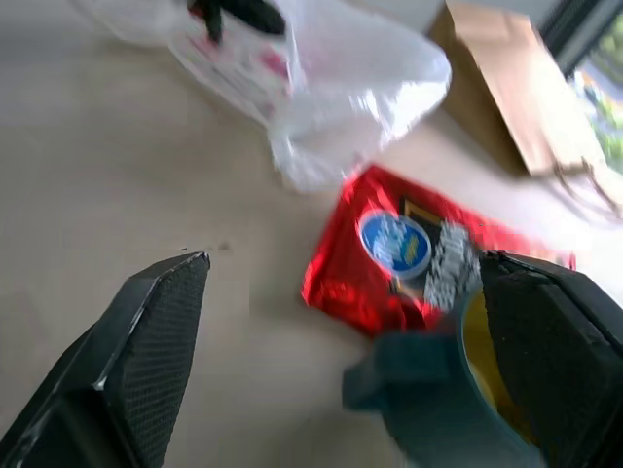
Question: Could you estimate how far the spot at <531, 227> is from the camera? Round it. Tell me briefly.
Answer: Depth: 15 in.

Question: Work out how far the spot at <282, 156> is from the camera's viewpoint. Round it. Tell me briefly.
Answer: Somewhere near 11 in.

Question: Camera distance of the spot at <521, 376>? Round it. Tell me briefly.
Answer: Approximately 3 in.

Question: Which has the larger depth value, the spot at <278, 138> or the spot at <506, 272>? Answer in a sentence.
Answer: My answer is the spot at <278, 138>.

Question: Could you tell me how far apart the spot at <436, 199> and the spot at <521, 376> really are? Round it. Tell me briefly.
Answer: approx 10 in

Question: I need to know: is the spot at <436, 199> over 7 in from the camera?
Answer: yes

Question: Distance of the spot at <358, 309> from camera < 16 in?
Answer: yes

